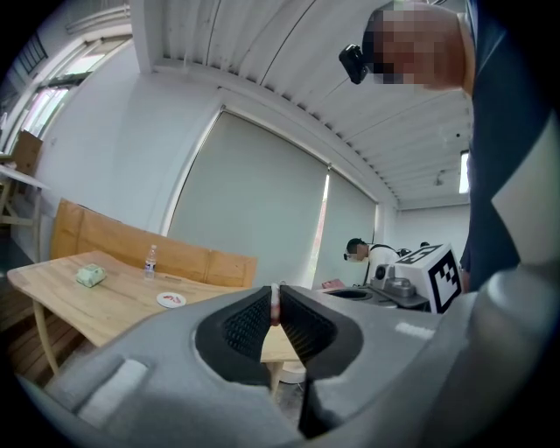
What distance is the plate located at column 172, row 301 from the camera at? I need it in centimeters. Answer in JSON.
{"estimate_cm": 51.2}
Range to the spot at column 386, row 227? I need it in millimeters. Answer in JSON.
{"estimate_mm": 2430}
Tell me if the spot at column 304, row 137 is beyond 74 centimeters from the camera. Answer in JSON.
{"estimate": true}
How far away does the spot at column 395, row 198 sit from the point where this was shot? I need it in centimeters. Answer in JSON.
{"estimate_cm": 268.5}
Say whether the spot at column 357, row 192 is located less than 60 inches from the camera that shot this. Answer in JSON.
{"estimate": false}
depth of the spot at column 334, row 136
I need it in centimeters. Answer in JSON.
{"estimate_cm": 170.4}
